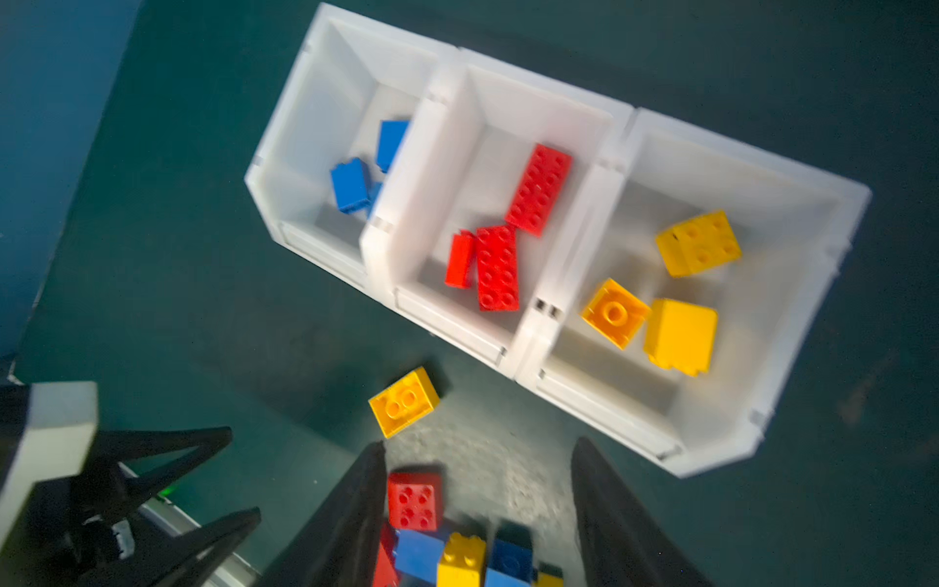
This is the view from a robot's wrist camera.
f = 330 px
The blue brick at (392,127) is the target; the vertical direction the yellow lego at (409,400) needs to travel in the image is up.
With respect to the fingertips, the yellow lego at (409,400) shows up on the left side of the frame.
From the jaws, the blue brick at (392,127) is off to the left as seen in the photo.
